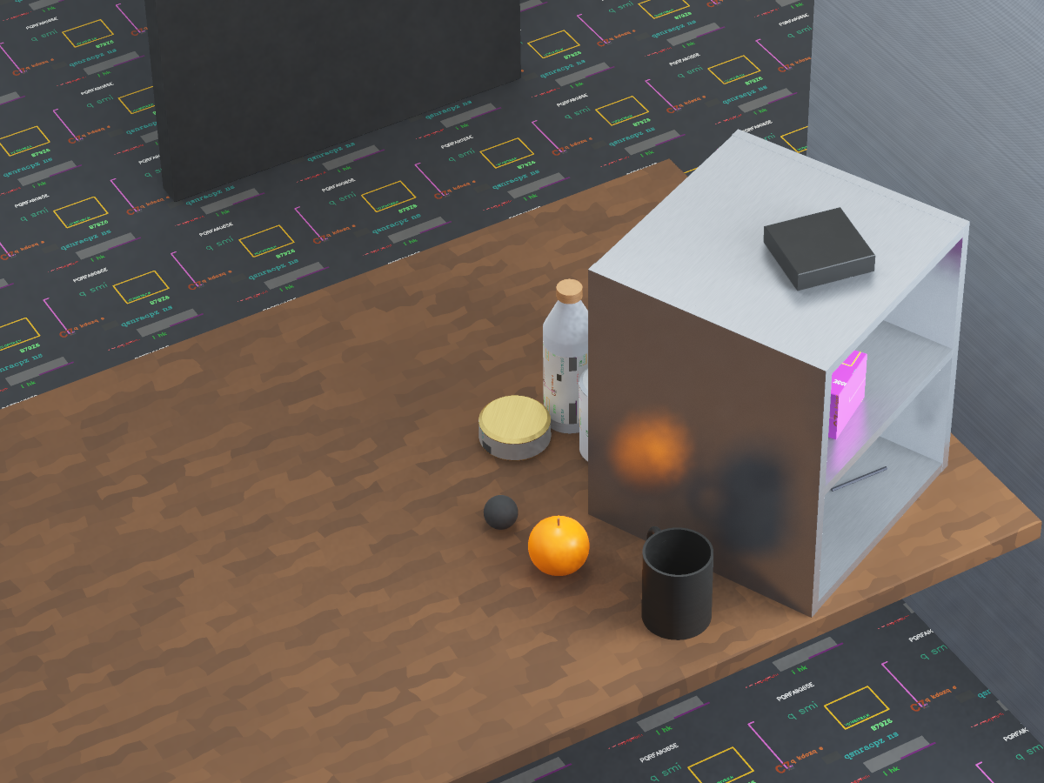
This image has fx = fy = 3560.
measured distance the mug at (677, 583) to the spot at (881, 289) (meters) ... 0.39
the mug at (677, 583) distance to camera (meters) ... 3.90
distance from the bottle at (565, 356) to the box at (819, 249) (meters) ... 0.41
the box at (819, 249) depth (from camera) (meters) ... 3.86
